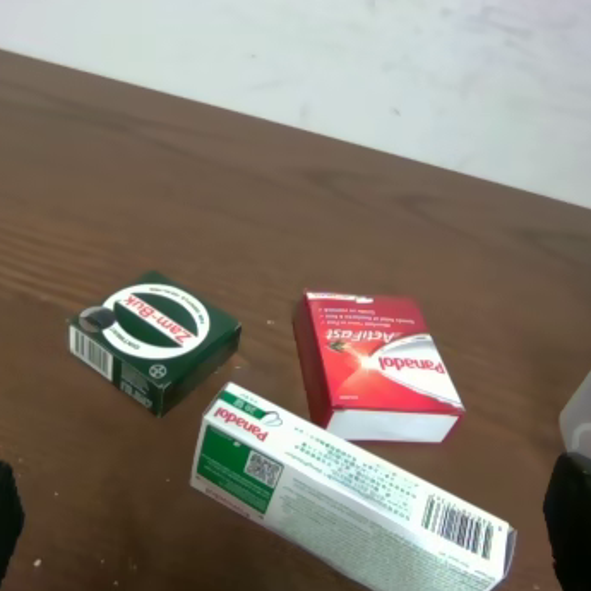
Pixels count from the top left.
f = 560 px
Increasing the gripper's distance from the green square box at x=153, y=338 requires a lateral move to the right.
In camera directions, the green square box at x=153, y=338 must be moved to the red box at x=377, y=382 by 11.3 cm right, 2.3 cm down and 0.2 cm forward.
